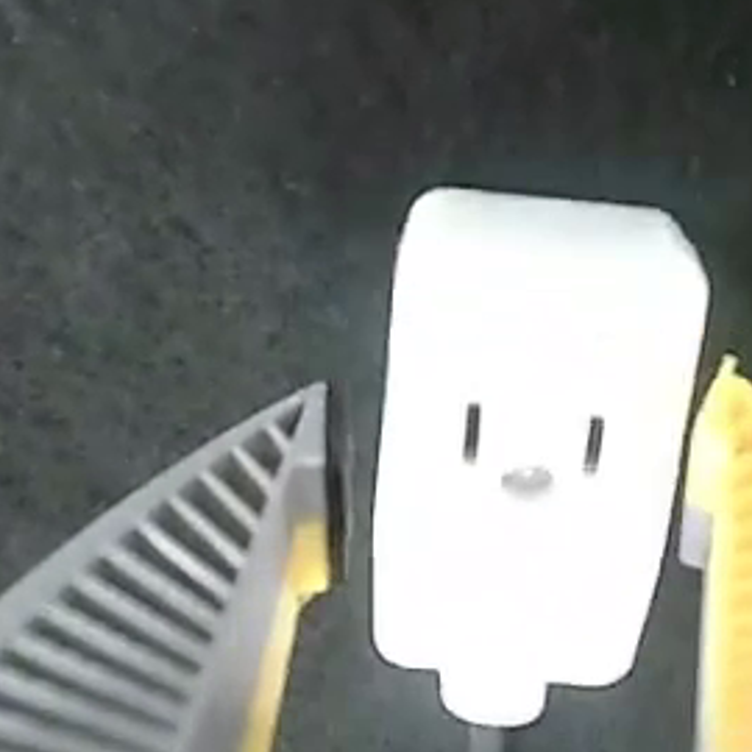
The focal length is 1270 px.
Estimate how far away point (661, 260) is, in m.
0.118
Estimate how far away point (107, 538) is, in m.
0.103
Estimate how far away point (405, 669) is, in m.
0.158
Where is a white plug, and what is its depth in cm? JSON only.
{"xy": [544, 335], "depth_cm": 11.8}
